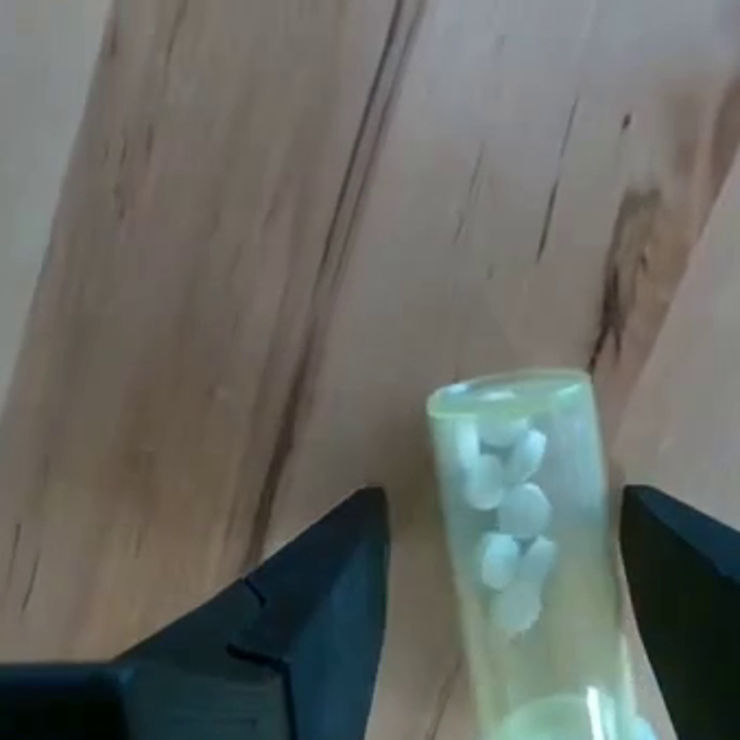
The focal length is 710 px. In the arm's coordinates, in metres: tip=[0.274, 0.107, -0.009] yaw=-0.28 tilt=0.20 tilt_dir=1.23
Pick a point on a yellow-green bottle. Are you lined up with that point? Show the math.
Yellow-green bottle: pixel (527, 573)
Spot straight below the gripper: (517, 512)
Offset right in the picture ≈ 0.001 m
Offset up in the picture ≈ -0.007 m
Picture right, in the arm's axes = (cos(yaw), sin(yaw)) = (cos(-0.28), sin(-0.28)) = (0.961, -0.276)
Picture up, in the arm's axes = (-sin(yaw), cos(yaw)) = (0.276, 0.961)
Move = offset right × picture right + offset up × picture up = 0.001 × (0.961, -0.276) + (-0.007) × (0.276, 0.961) = (-0.001, -0.007) m
Goal = tip + move = (0.274, 0.107) + (-0.001, -0.007) = (0.273, 0.100) m
Distance to move = √((-0.001)² + (-0.007)²) = 0.007 m
Lined up (within 0.02 m)? 0.007 < 0.02, so yes
